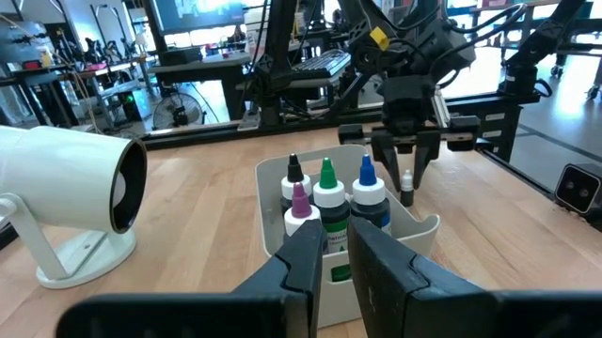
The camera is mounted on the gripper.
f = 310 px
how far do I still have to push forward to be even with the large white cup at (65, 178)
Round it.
0.17 metres forward.
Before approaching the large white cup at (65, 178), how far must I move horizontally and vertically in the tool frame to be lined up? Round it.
Move the gripper 0.24 metres left and 0.05 metres down.
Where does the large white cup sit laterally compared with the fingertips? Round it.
I'd say 0.24 metres left.
